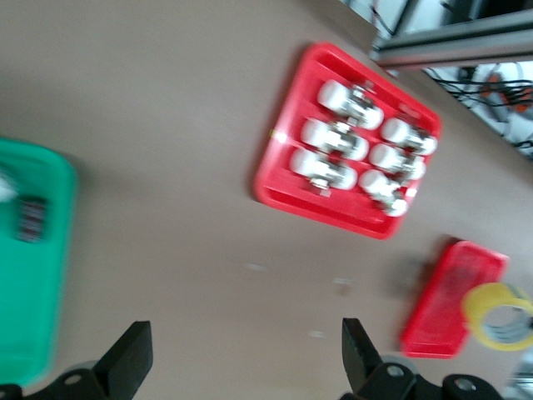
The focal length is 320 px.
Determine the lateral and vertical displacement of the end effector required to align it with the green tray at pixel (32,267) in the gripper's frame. You'd move 30.4 cm to the left and 4.4 cm down.
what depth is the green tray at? I'd estimate 42.3 cm.
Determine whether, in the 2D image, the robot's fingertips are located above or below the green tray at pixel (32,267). The robot's fingertips appear below the green tray at pixel (32,267) in the 2D image.
